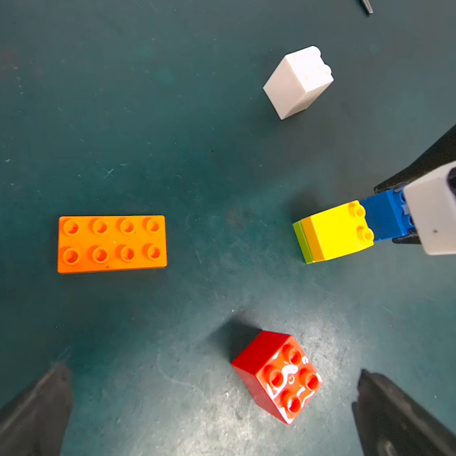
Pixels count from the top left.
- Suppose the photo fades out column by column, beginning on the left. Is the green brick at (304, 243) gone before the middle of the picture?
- No
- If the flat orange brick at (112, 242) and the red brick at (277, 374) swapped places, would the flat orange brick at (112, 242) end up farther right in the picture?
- Yes
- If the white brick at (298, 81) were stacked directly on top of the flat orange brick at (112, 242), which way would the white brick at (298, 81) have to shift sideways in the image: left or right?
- Left
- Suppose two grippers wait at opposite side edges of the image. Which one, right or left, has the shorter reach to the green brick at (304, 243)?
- Right
